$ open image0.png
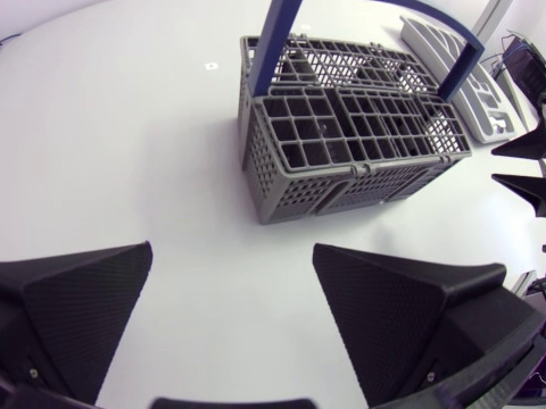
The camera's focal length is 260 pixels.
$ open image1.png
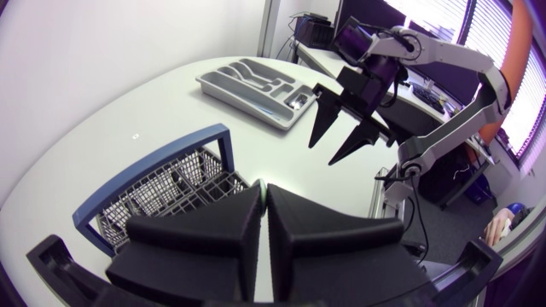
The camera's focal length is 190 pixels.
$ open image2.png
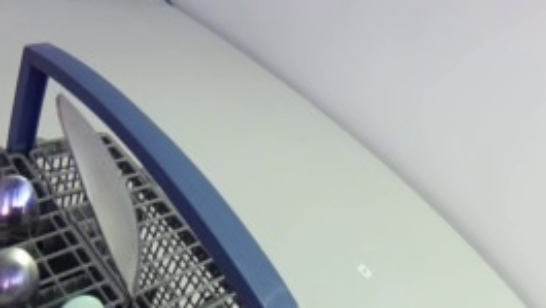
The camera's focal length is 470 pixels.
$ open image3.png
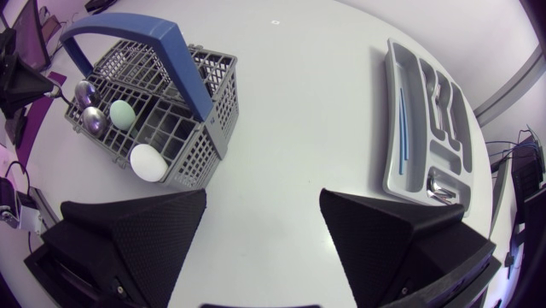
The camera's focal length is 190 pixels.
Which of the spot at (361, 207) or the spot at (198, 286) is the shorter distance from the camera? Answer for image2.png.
The spot at (198, 286), I think.
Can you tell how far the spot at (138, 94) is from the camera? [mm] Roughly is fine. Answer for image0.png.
Estimated at 295 millimetres.
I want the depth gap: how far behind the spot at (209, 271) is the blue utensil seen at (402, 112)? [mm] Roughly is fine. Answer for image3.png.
That's about 114 millimetres.
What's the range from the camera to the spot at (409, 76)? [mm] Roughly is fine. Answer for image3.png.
Depth: 356 millimetres.
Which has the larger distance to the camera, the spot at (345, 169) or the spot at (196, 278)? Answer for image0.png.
The spot at (196, 278), I'd say.
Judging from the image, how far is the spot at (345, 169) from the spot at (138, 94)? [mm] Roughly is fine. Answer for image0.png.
I'd say 294 millimetres.
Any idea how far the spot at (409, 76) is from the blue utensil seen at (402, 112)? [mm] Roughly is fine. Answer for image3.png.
My estimate is 121 millimetres.
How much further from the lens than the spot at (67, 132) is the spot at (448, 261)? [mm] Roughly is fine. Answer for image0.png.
Around 39 millimetres, I think.
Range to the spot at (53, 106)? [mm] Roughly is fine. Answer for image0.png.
264 millimetres, roughly.
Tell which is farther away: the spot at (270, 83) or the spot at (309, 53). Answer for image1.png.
I'd go with the spot at (309, 53).
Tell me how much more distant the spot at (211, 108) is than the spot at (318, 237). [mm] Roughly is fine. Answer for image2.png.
134 millimetres more distance.
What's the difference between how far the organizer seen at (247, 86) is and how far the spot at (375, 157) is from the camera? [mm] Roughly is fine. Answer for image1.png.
It's 88 millimetres deeper.
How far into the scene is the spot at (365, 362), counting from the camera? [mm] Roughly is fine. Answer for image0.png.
The camera is 71 millimetres from the spot at (365, 362).
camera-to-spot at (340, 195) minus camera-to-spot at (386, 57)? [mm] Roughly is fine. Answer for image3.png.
Close to -289 millimetres.
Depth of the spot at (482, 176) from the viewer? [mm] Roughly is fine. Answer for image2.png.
Estimated at 713 millimetres.
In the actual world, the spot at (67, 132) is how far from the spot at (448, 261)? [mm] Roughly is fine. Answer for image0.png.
553 millimetres
